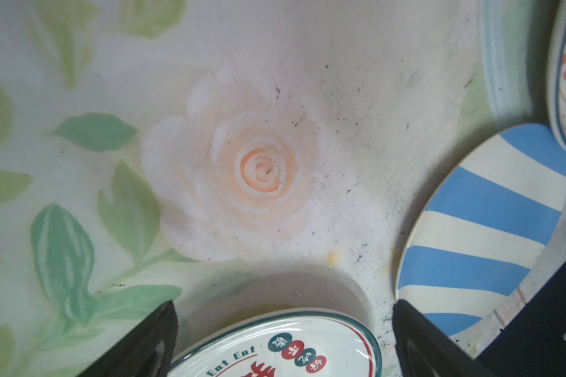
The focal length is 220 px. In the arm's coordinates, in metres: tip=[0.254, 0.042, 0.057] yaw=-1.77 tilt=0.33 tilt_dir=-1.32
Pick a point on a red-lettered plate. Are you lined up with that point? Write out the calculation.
Red-lettered plate: at (275, 353)
Spot straight below the gripper: (260, 250)
Error right in the image ≈ 0.007 m
Error up in the image ≈ -0.081 m
Image right, in the arm's axes = (cos(yaw), sin(yaw)) = (cos(-1.77), sin(-1.77)) = (-0.198, -0.980)
Image up, in the arm's axes = (-sin(yaw), cos(yaw)) = (0.980, -0.198)
Move = error right · image right + error up · image up = 0.007 · (-0.198, -0.980) + (-0.081) · (0.980, -0.198) = (-0.081, 0.009) m
Goal = tip + move = (0.254, 0.042) + (-0.081, 0.009) = (0.173, 0.051) m
Length of the move = √((-0.081)² + 0.009²) = 0.081 m
Lined up (within 0.02 m)? 0.081 ≥ 0.02, so no
